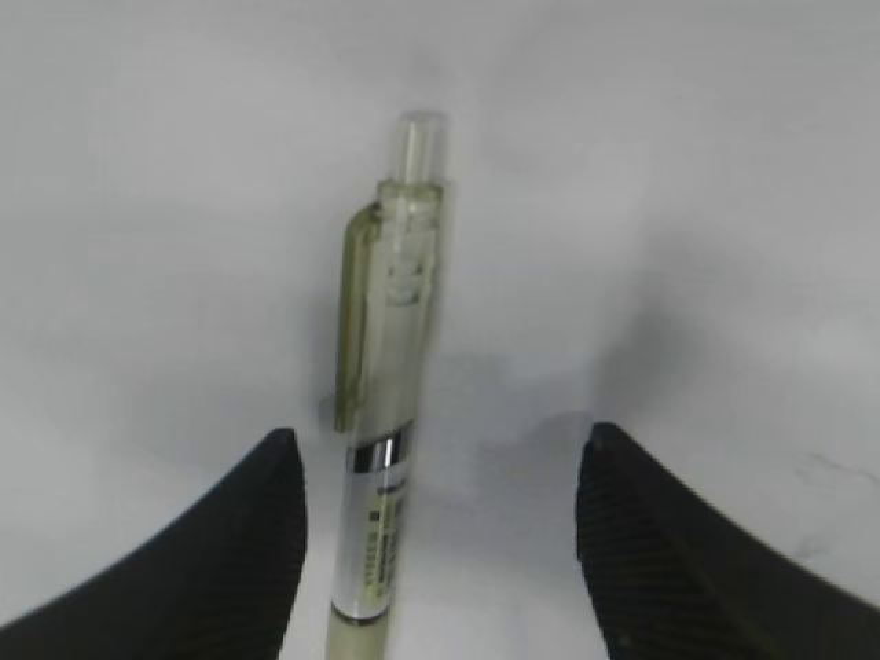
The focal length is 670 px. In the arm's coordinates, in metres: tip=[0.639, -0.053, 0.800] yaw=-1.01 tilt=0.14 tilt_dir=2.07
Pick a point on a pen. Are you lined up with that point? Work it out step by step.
Pen: pixel (387, 414)
Where the gripper would land: (441, 421)
Gap right in the picture ~ -0.009 m
Gap up in the picture ~ 0.006 m
Picture right, in the arm's axes = (cos(yaw), sin(yaw)) = (cos(-1.01), sin(-1.01)) = (0.532, -0.847)
Picture up, in the arm's axes = (-sin(yaw), cos(yaw)) = (0.847, 0.532)
Move = gap right * picture right + gap up * picture up = -0.009 * (0.532, -0.847) + 0.006 * (0.847, 0.532) = (0.000, 0.011) m
New position = tip + move = (0.639, -0.053) + (0.000, 0.011) = (0.639, -0.042) m
Distance to move = sqrt(0.000**2 + 0.011**2) = 0.011 m
Lined up (within 0.02 m)? 0.011 < 0.02, so yes
